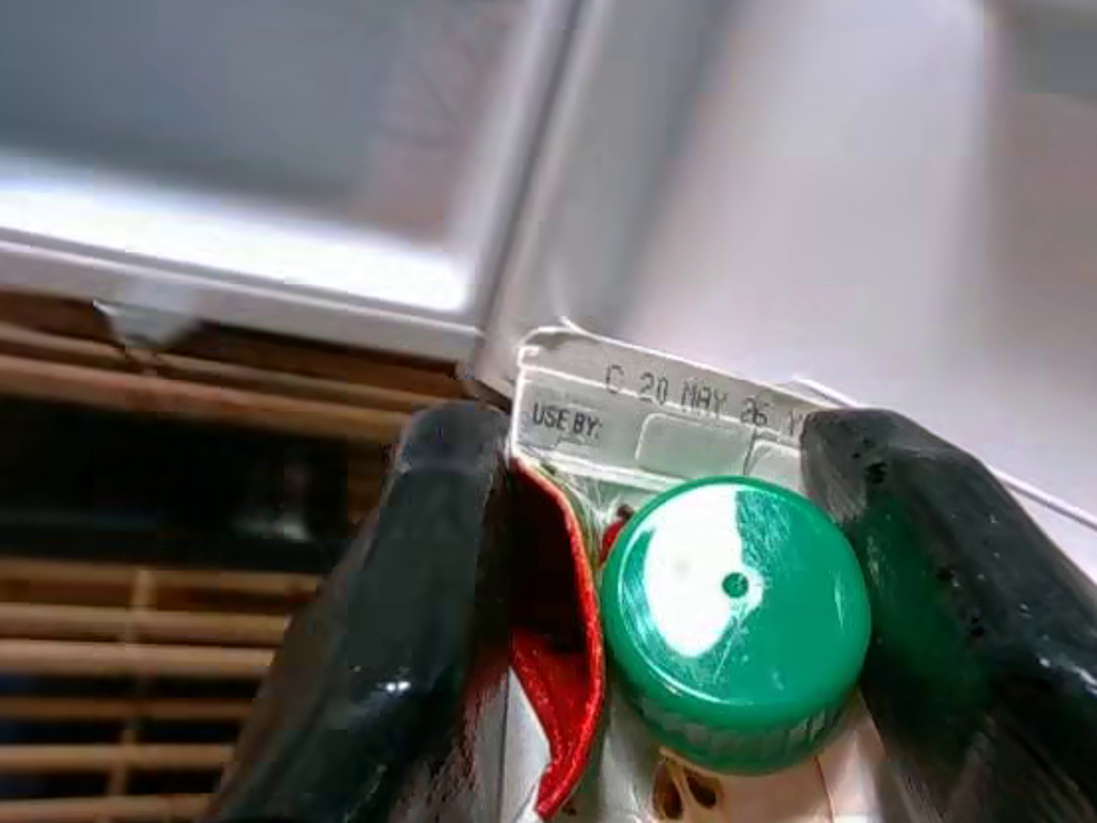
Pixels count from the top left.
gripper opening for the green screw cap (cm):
2.5
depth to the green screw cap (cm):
7.6
